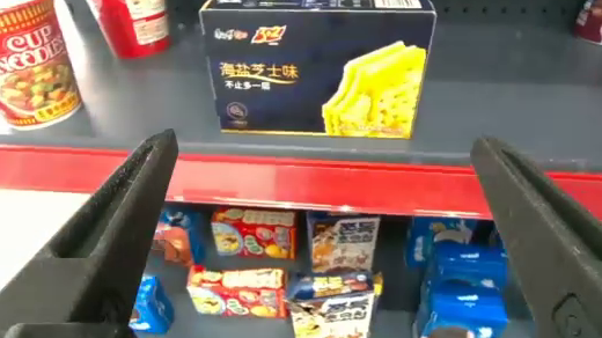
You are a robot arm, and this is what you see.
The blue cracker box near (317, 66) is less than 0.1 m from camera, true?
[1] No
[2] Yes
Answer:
[1] No
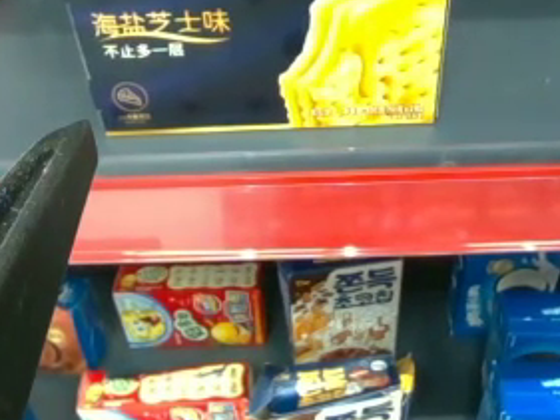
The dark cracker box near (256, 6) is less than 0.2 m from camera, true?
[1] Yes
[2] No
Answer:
[2] No
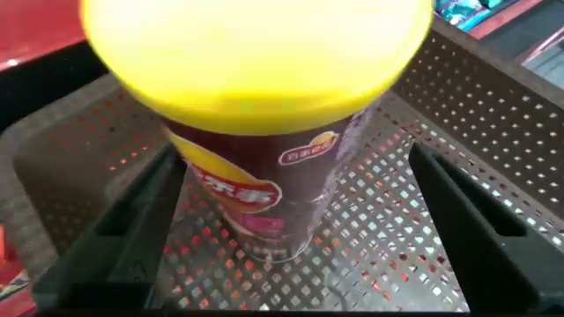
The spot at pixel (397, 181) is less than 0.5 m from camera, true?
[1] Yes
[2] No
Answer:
[1] Yes
